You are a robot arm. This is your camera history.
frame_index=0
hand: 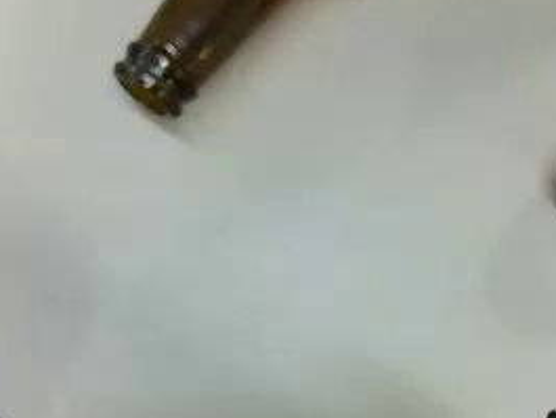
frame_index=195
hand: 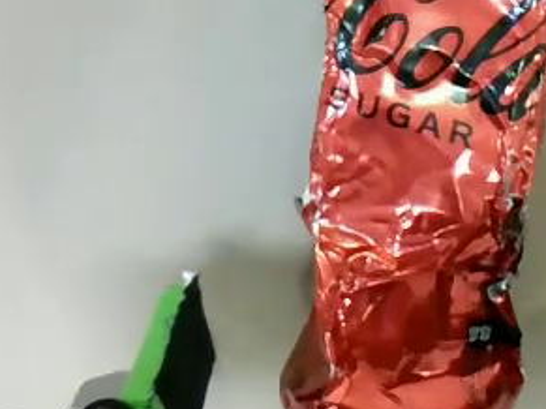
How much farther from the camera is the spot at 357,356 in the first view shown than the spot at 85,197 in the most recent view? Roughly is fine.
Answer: 81 millimeters
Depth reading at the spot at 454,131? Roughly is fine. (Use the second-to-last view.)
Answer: 262 millimeters
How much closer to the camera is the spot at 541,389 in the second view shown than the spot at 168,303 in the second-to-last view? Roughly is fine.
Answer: 89 millimeters
